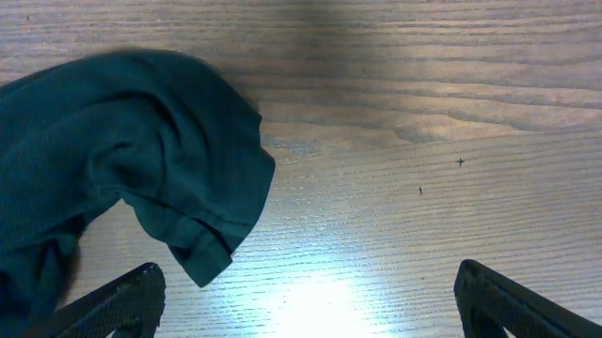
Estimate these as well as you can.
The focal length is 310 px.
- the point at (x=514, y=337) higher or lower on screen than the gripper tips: lower
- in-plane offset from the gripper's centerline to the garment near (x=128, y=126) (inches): left: 4.2 and up: 0.6
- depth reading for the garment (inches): 7.3
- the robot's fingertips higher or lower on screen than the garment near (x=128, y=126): lower
